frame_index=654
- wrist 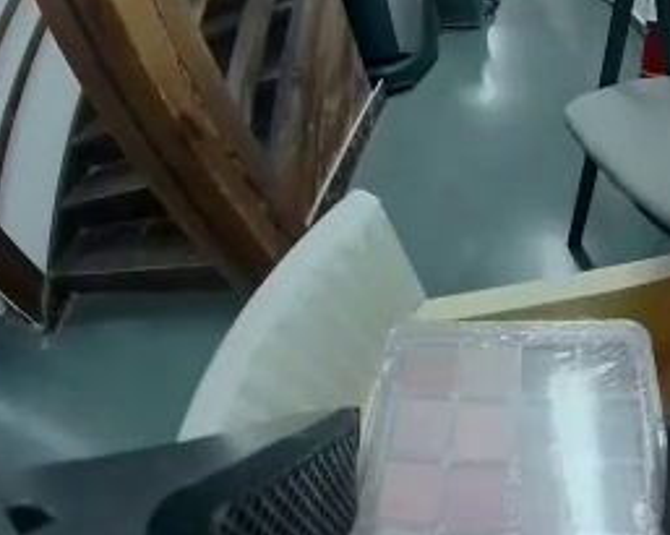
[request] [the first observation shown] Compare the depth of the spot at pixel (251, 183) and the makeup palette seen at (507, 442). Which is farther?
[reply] the spot at pixel (251, 183)
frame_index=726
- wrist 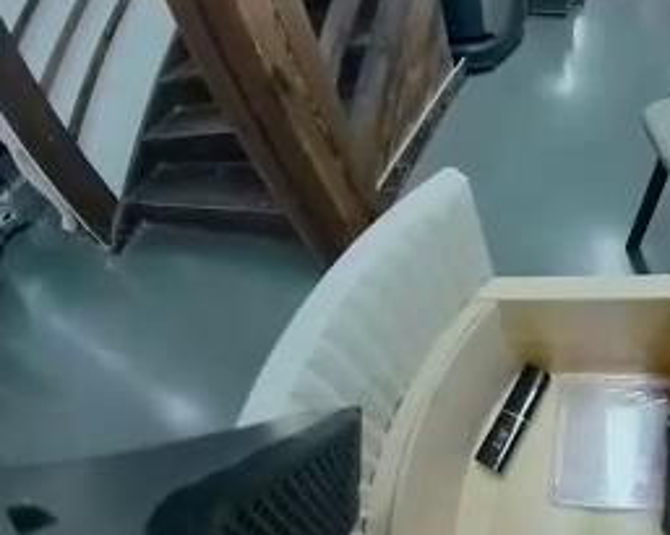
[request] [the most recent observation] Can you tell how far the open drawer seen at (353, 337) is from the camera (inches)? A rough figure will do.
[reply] 6in
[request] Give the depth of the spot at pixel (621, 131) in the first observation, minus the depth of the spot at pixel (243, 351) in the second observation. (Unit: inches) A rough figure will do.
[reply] -28in
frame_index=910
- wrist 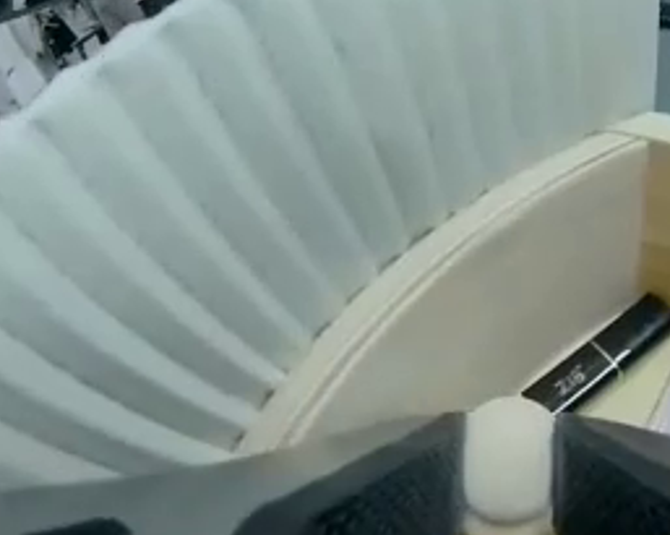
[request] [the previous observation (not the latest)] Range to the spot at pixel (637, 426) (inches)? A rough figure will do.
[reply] 8in
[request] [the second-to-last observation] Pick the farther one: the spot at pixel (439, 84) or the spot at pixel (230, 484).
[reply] the spot at pixel (439, 84)
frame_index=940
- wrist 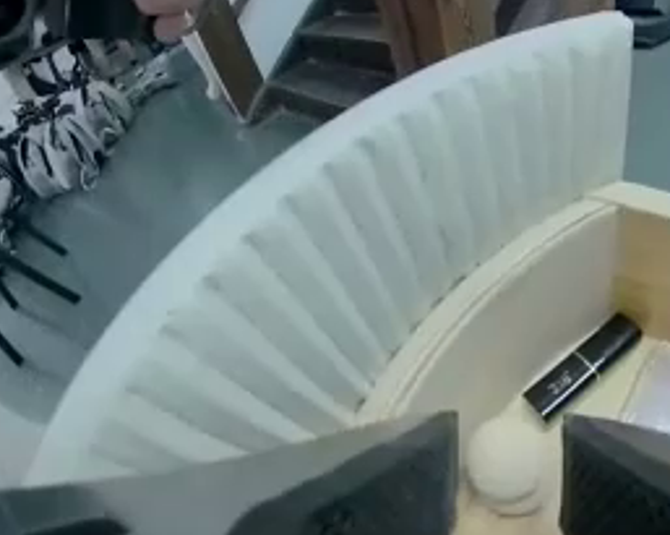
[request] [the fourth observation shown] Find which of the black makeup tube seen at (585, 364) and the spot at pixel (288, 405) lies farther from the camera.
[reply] the black makeup tube seen at (585, 364)
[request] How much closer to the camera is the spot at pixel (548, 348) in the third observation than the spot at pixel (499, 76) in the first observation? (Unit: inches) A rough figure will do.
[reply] 58in
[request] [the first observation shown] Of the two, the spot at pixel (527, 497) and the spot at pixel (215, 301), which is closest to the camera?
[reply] the spot at pixel (527, 497)
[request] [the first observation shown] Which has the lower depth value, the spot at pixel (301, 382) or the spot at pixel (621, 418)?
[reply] the spot at pixel (621, 418)
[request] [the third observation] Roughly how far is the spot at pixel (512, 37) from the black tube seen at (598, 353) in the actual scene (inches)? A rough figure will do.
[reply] 5in
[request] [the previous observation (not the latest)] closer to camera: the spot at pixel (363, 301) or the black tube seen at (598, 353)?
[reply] the spot at pixel (363, 301)
